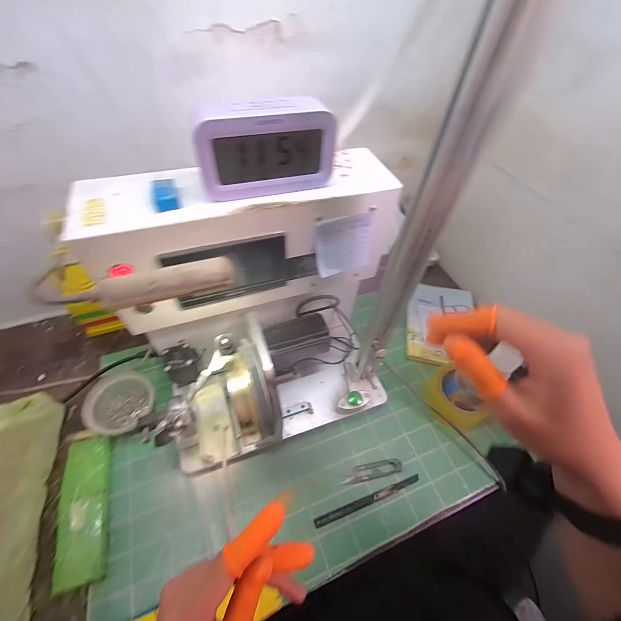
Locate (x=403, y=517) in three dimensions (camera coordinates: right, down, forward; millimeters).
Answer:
(137, 304, 447)

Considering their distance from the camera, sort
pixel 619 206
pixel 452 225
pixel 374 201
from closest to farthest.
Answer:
1. pixel 374 201
2. pixel 619 206
3. pixel 452 225

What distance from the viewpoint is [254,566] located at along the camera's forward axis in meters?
0.22

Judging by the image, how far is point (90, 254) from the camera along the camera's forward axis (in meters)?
0.29

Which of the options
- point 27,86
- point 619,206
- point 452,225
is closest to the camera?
point 27,86

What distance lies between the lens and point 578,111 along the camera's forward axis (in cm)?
48.6

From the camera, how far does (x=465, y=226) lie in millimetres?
698

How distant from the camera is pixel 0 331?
2.031 feet

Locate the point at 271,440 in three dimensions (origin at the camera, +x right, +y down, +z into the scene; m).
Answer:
(-0.060, 0.199, 0.465)

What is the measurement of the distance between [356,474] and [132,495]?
33.8 centimetres

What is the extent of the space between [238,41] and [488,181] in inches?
20.69

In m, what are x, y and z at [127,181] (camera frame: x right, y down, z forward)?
(-0.205, -0.145, 0.340)

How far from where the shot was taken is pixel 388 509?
1.474 feet

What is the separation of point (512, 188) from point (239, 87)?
21.10 inches

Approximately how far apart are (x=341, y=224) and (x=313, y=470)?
0.38m

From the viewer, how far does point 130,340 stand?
0.63m

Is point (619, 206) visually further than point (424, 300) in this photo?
No

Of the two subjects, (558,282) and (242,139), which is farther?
(558,282)

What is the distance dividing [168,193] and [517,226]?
2.126 feet

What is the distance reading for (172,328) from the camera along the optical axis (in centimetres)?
48.0

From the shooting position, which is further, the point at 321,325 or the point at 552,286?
the point at 552,286

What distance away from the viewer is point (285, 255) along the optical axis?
36.5 centimetres

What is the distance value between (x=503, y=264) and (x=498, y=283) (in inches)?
1.69
